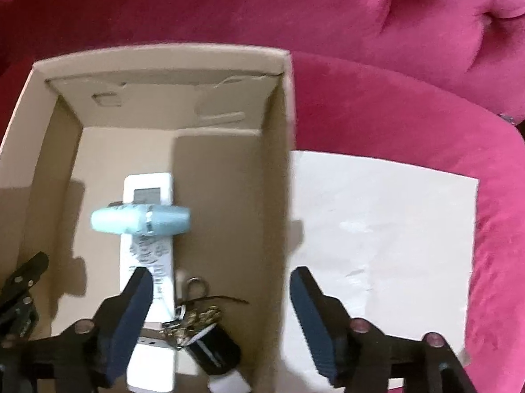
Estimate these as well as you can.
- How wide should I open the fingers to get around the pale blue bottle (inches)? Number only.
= 1.0
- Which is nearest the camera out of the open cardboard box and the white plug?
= open cardboard box
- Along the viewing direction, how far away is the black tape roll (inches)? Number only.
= 7.7
